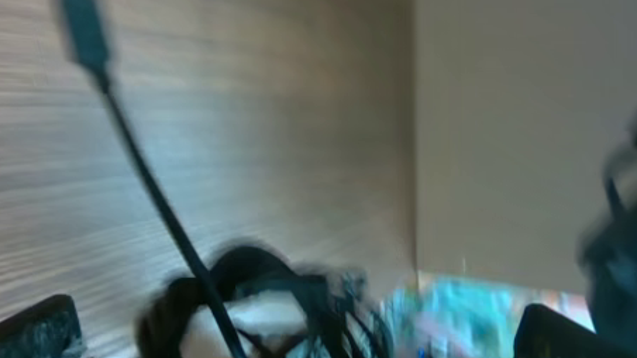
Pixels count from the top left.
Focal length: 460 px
Pixel (493,217) — depth?
=> 912 millimeters.
How far do you reckon pixel (73,261) is from pixel (393,162)?
=> 619 millimeters.
Which sits further from the lens, pixel (378,183) or pixel (73,261)?
=> Pixel (378,183).
I'd like the distance from the camera to pixel (393,162).
=> 883 millimeters.
Would you say pixel (372,169) lies more than 400 millimeters from where the camera is?
=> Yes.
Pixel (289,260) and pixel (21,334): which one is nearer to the camera?
=> Pixel (21,334).
